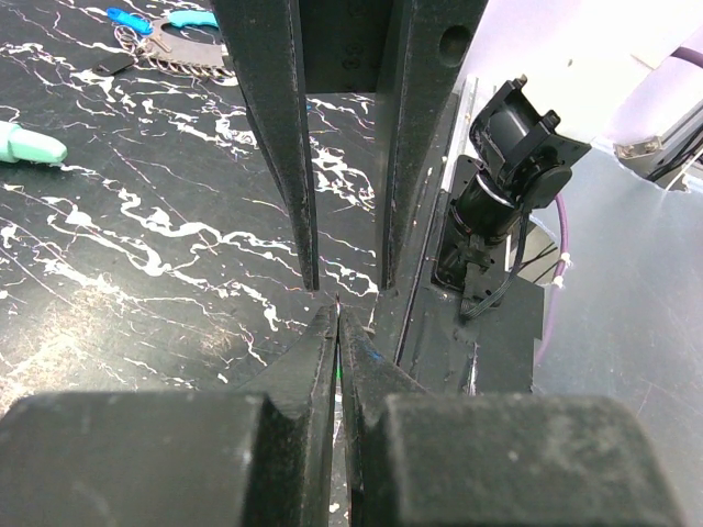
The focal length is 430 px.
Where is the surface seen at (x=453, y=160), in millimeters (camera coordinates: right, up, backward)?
(132, 128, -518)

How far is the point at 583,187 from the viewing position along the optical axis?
0.560 m

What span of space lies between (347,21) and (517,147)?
25.5cm

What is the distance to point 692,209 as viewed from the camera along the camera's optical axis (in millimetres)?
598

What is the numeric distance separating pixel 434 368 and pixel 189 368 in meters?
0.194

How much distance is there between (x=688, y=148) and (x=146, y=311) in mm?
697

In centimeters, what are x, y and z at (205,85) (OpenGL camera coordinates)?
(-15.5, 20.5, -48.1)

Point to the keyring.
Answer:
(181, 49)

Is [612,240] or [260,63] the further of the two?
[612,240]

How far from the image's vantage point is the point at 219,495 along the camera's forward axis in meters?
0.029

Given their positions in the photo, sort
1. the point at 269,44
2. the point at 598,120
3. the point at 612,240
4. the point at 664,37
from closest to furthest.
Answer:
the point at 269,44
the point at 664,37
the point at 598,120
the point at 612,240

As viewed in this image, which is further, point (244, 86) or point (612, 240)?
point (612, 240)

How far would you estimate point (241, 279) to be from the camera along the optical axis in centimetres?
35.6

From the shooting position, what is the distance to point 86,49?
465 millimetres

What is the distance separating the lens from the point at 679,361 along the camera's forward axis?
43.0 centimetres

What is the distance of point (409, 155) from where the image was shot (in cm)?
12.4

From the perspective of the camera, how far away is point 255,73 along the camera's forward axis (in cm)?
10.7

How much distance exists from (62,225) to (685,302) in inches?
25.06
